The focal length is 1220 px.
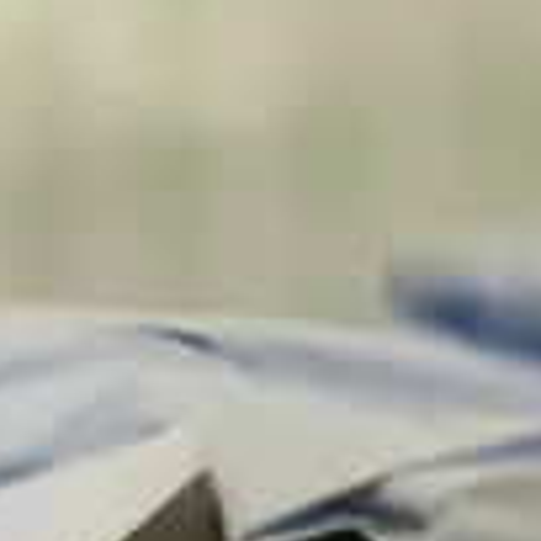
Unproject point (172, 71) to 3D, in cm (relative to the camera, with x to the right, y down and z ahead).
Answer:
(-4.1, -8.3, 50.2)

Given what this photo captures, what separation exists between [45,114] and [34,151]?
0.02m

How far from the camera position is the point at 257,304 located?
46.9cm

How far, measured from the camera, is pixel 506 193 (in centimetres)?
42.5

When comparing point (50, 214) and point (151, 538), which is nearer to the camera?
point (151, 538)

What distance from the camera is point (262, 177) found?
479 millimetres

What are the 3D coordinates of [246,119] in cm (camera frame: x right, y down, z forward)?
(-1.0, -6.0, 48.3)

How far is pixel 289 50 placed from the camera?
18.62 inches

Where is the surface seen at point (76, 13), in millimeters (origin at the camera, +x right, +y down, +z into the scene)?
(-85, -113, 530)

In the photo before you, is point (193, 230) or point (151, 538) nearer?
point (151, 538)

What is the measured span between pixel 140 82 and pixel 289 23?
75 mm

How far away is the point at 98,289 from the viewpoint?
50.9 centimetres

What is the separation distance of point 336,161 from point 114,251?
0.11 meters

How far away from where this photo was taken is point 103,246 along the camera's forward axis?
0.51 meters

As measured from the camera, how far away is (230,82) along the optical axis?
1.600 feet

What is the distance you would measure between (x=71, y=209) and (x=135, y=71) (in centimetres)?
6.6

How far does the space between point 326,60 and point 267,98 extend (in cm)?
2.9

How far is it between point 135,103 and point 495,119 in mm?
161

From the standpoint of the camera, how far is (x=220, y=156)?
1.606 feet

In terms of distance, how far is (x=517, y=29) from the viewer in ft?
1.39
